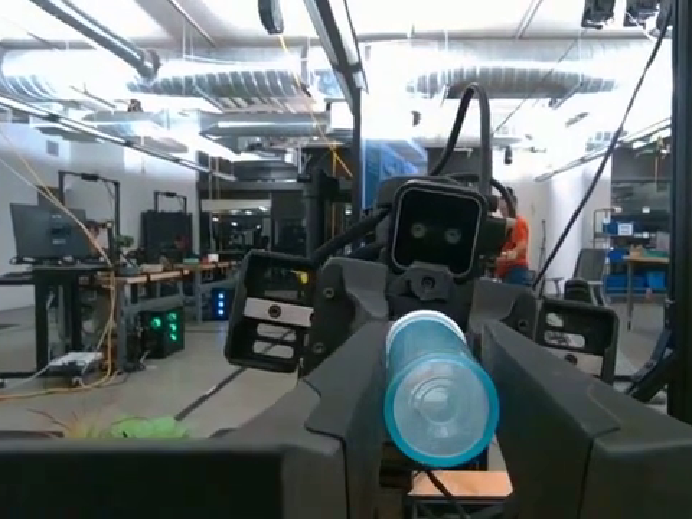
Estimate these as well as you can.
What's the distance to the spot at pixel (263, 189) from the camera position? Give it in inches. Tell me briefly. In this image, the depth of the spot at pixel (263, 189) is roughly 246.2 inches.
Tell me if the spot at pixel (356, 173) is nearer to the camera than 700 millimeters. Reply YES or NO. NO
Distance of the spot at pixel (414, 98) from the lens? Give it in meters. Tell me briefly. In camera coordinates, the spot at pixel (414, 98) has a depth of 4.708 meters.
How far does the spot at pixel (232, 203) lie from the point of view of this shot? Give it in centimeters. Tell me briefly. The estimated depth of the spot at pixel (232, 203) from the camera is 627.1 centimeters.
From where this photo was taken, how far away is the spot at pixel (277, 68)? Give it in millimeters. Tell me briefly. The estimated depth of the spot at pixel (277, 68) from the camera is 4549 millimeters.
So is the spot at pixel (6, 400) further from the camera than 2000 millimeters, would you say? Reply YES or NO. YES
